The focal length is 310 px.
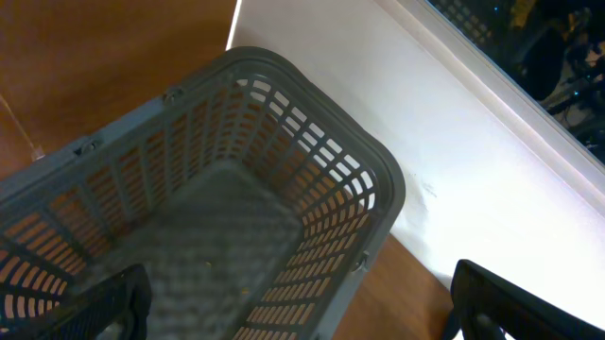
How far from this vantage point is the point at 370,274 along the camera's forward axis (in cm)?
66.4

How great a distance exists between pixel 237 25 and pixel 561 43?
7.640 feet

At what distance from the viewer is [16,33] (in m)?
0.340

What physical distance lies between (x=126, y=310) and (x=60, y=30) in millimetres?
438

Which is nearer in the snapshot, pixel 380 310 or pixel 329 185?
pixel 329 185

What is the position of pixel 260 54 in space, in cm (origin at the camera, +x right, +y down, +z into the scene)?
(-6.0, -16.0, 42.1)

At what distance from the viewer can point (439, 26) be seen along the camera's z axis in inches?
17.21

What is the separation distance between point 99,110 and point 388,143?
1.681 ft

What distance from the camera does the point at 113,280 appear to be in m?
0.078

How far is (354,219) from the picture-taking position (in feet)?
1.439

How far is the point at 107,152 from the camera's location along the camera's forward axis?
0.980 ft

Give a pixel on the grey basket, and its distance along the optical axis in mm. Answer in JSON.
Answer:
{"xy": [312, 150], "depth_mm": 482}

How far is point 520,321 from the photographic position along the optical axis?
0.219 feet

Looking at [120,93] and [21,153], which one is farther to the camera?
[120,93]

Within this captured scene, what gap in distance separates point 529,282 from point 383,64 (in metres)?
0.507

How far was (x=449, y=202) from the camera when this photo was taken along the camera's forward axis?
0.590m

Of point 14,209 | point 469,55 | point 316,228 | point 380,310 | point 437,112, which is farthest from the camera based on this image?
point 380,310

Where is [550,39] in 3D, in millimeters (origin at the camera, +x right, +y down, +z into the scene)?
(1639, -875, 2016)
